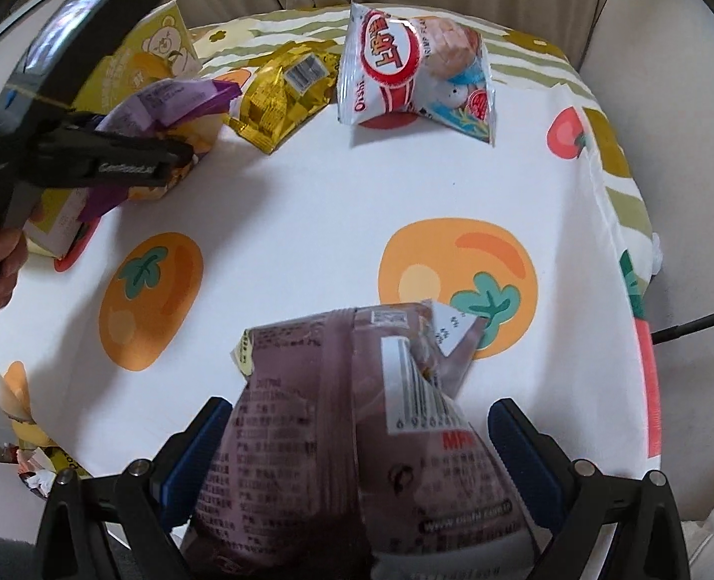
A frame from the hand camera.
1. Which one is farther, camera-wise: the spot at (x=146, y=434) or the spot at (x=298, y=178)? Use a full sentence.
Seen from the camera, of the spot at (x=146, y=434) and the spot at (x=298, y=178) the further one is the spot at (x=298, y=178).
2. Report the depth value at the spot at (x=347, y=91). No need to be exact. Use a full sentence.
From where the picture was taken, the spot at (x=347, y=91) is about 0.17 metres away.
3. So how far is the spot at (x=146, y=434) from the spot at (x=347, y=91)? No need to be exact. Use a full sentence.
The actual distance between the spot at (x=146, y=434) and the spot at (x=347, y=91) is close to 0.24 metres.
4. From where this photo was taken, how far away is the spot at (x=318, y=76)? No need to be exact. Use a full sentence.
In this image, the depth of the spot at (x=318, y=76) is roughly 0.20 metres.
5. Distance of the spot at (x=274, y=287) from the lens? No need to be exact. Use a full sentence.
Measured from the camera, the spot at (x=274, y=287) is 0.16 metres away.
